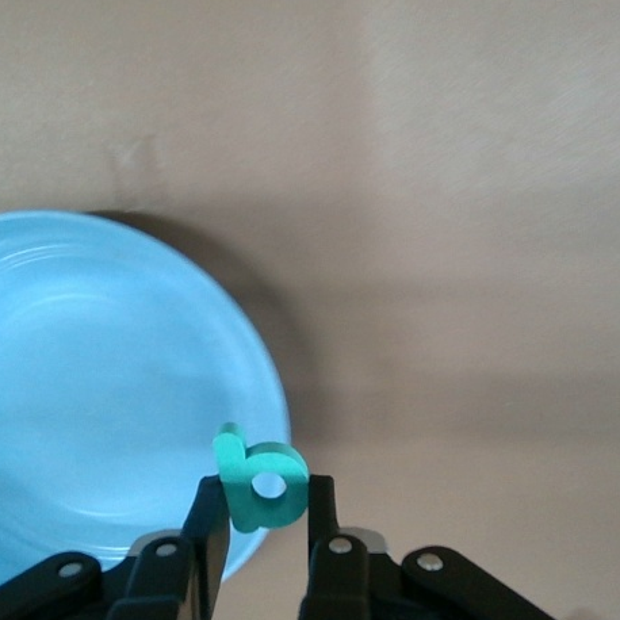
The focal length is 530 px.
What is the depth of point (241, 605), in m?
0.28
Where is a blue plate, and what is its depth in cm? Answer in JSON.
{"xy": [57, 366], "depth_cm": 24.8}
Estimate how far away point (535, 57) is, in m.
0.20
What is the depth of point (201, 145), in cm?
22.1
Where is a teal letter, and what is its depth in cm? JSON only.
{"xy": [240, 463], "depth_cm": 15.1}
